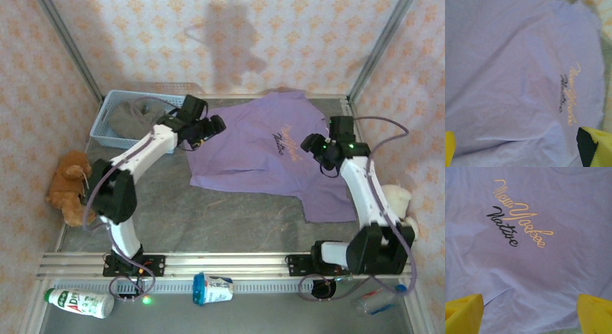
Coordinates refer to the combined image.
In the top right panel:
the cloth at (x=508, y=69) ahead of fingertips along the tool axis: 20.9 cm.
hand lateral shift for the cloth at (x=508, y=69): Left by 1.5 cm.
